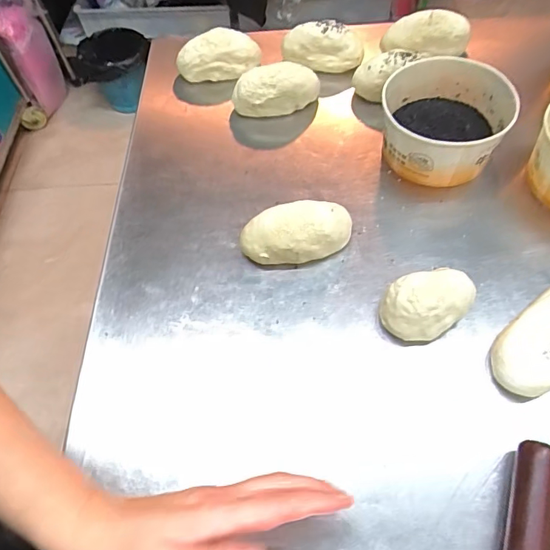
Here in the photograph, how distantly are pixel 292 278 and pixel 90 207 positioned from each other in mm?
1408

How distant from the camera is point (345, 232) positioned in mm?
452

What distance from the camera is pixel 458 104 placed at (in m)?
0.53

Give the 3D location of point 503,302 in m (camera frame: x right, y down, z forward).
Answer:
(0.206, 0.025, 0.426)

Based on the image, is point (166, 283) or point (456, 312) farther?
point (166, 283)

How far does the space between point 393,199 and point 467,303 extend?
0.15 metres

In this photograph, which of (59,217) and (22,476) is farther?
(59,217)

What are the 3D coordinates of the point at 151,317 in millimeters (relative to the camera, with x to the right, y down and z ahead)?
(-116, 40, 445)

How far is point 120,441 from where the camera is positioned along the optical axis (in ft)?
1.39

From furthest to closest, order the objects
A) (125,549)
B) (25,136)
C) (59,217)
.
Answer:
(25,136)
(59,217)
(125,549)

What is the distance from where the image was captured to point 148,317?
445 mm

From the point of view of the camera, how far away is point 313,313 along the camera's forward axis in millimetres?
433

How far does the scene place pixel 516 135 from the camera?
56.4 cm

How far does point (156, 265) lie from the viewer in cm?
47.5

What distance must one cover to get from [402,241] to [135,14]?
5.766 ft

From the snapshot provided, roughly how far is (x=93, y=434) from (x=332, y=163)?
36.2cm

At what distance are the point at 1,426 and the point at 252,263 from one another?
25.0cm

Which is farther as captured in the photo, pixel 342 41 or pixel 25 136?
pixel 25 136

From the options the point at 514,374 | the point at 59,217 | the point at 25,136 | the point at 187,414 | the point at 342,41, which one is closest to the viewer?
the point at 514,374

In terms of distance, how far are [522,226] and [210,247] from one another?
315mm

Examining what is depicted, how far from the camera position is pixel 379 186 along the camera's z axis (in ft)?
1.66

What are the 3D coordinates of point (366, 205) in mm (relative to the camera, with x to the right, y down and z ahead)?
(96, -72, 491)

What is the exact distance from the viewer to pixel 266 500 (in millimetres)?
283
